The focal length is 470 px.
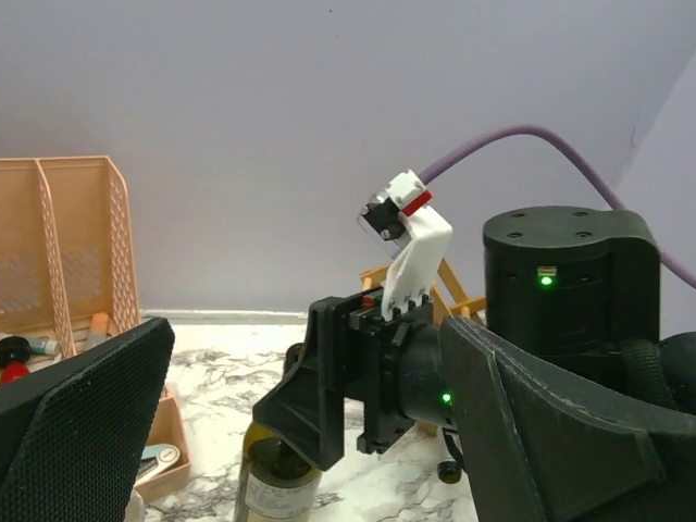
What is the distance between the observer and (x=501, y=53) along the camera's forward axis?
697 millimetres

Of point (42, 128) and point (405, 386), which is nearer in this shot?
point (405, 386)

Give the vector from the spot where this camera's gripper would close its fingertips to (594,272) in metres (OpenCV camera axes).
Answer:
(0.115, -0.016, 0.049)

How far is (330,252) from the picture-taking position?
815 mm

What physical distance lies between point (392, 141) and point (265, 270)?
0.967ft

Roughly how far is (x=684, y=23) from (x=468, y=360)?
89.4cm

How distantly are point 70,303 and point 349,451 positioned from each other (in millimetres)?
454

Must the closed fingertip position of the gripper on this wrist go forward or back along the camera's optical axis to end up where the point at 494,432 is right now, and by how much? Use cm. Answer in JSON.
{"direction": "back", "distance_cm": 4.2}

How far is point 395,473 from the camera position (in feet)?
2.04

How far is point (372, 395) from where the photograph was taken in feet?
0.89

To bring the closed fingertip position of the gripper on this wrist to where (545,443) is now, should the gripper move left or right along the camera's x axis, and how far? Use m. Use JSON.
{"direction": "right", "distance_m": 0.048}

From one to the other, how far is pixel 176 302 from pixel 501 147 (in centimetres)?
60.2

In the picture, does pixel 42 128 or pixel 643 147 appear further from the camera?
pixel 643 147

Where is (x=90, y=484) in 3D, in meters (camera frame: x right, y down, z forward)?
(-0.054, 0.047, 0.095)

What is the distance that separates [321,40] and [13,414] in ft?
2.05

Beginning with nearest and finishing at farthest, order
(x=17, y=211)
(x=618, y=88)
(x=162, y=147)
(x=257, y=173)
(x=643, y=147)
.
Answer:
(x=17, y=211) < (x=162, y=147) < (x=257, y=173) < (x=618, y=88) < (x=643, y=147)

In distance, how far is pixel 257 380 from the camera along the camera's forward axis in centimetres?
70.0

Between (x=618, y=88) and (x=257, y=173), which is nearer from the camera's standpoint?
(x=257, y=173)

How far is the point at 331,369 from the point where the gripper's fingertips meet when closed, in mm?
122

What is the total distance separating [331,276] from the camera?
0.85 m

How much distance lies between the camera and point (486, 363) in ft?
0.36

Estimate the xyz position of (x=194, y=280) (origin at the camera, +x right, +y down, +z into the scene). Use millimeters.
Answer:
(-254, 32, 766)

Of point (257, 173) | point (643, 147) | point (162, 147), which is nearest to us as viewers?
point (162, 147)

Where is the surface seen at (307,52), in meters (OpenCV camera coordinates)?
(-0.054, -0.273, 0.617)

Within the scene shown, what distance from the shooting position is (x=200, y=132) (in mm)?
634

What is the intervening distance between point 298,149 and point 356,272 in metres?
0.26

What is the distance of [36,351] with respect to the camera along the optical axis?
61.7cm
